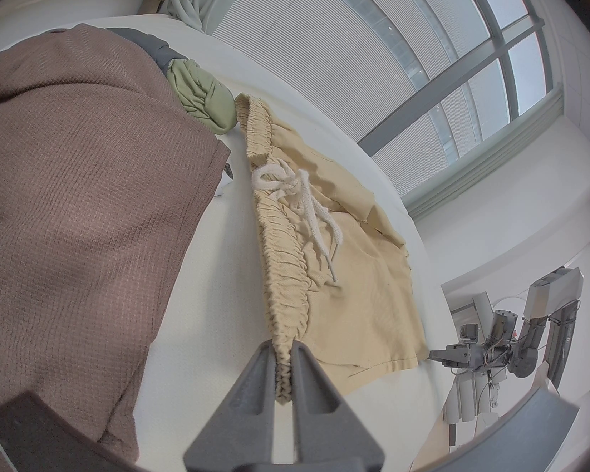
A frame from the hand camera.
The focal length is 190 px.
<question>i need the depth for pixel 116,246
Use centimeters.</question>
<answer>7.2 centimeters.</answer>
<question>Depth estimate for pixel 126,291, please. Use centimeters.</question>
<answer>The camera is 6.9 centimeters from pixel 126,291.</answer>
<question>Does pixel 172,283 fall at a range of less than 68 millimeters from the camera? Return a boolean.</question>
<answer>False</answer>
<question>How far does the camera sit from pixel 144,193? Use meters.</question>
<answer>0.089 meters or so.</answer>
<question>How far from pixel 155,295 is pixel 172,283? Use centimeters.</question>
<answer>My estimate is 1.6 centimeters.</answer>
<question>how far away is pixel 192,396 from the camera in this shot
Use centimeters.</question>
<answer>I'd say 7.2 centimeters.</answer>
